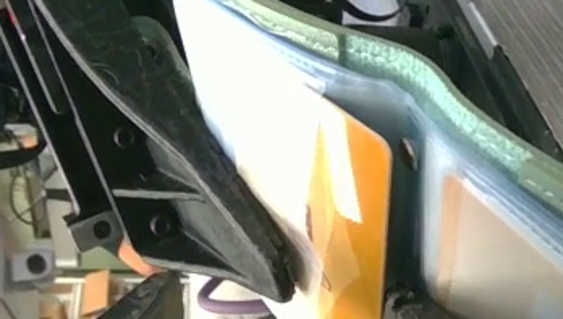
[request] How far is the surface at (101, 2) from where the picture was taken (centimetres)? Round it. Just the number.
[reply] 20
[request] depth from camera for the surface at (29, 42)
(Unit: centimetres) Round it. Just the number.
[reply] 21
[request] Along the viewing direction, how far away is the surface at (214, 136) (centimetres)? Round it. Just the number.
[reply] 18
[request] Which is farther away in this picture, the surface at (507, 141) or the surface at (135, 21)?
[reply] surface at (135, 21)
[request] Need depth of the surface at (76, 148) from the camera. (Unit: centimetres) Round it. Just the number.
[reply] 23
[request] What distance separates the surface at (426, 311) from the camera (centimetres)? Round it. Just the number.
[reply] 12
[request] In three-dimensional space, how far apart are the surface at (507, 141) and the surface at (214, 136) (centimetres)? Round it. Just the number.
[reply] 9
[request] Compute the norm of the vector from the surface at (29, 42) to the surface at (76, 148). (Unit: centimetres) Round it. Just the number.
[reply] 4
